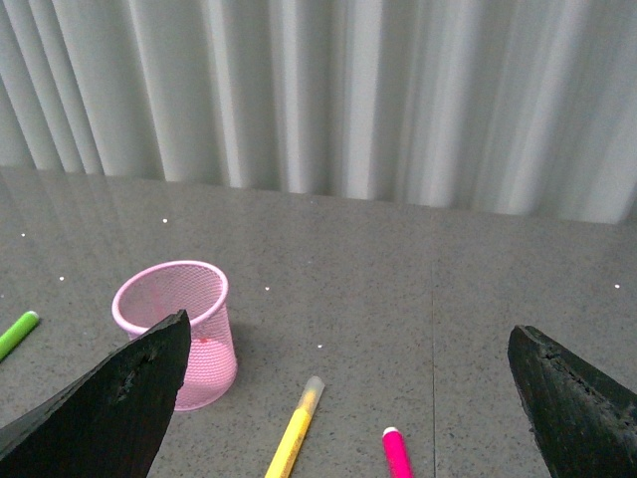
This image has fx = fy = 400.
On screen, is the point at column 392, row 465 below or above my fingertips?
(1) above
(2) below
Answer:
2
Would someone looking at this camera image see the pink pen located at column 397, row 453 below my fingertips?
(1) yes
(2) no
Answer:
1
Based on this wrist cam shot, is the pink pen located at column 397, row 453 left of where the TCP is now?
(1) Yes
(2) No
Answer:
2
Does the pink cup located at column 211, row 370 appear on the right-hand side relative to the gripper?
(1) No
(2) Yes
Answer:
1
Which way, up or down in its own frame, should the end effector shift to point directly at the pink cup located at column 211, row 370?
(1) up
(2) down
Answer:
2
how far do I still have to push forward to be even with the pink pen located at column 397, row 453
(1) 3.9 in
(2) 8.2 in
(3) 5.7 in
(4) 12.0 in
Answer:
1
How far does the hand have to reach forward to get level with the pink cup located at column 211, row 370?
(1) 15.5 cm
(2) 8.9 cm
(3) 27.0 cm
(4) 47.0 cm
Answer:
1
